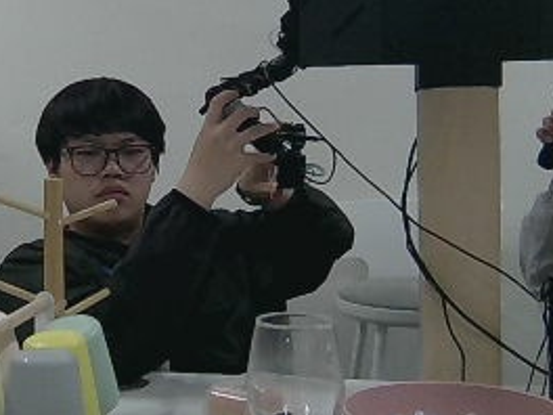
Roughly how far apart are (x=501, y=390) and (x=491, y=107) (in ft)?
1.37

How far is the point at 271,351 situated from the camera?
768 mm

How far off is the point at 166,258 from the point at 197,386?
186mm

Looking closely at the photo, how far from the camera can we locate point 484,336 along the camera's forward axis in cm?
127.0

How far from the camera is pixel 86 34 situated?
254.9 cm

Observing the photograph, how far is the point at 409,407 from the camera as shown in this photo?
971mm

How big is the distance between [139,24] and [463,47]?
4.740ft

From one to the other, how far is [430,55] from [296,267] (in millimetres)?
399

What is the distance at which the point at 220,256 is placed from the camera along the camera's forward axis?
4.835 ft

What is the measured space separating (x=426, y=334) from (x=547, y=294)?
0.27 metres

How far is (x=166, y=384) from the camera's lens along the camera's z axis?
134.3 cm

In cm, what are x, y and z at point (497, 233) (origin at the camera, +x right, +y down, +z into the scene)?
(27.0, 3.1, 127.1)

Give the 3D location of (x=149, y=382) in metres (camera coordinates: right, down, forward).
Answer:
(-0.175, 0.243, 1.354)

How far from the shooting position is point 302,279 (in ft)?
4.99

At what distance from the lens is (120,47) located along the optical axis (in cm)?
255.2

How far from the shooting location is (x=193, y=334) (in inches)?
57.16

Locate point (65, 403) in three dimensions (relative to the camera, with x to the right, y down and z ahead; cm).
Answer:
(-17.0, 16.0, 78.6)
